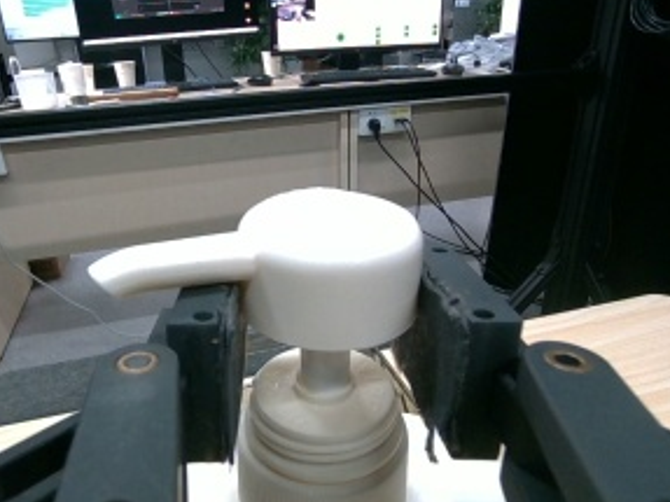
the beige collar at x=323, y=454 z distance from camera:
0.092 m
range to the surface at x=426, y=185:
1.676 m
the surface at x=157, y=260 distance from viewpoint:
0.083 m
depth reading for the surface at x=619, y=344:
0.482 m
